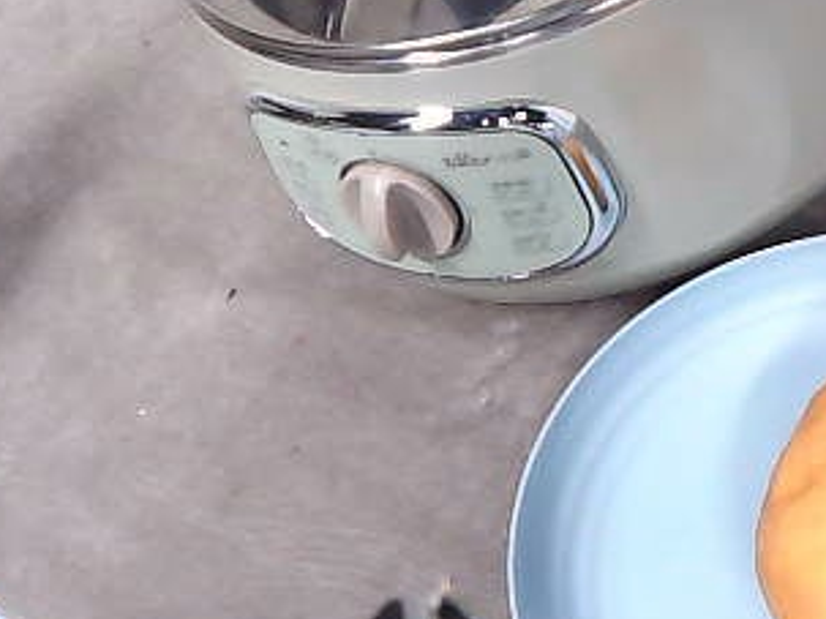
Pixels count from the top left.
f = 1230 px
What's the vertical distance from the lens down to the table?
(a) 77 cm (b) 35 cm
b
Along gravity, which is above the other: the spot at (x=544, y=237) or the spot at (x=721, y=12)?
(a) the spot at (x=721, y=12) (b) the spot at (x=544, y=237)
a
